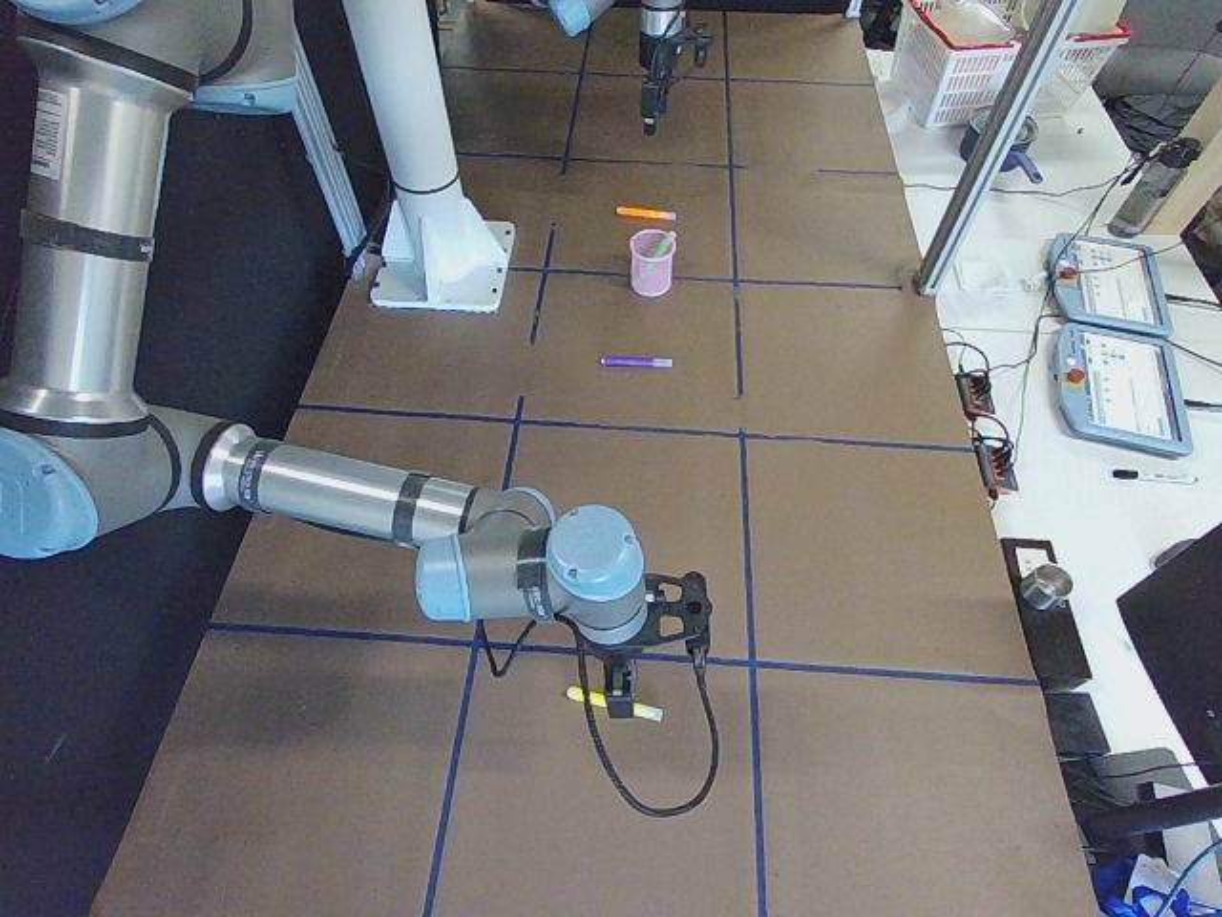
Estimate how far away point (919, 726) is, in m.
0.958
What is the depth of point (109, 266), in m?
0.570
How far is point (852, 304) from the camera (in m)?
1.431
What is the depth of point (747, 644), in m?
1.025
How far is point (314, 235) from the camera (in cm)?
148.2
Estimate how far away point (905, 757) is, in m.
0.935
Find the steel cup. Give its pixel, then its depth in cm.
(1045, 585), 108.6 cm
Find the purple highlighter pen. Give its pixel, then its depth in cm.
(642, 362), 132.9 cm
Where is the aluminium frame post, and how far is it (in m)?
(988, 170), 1.201 m
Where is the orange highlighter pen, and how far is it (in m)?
(631, 211), 1.587 m
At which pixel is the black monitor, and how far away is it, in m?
(1173, 616), 0.910 m
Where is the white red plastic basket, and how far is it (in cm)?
(951, 62), 181.3 cm
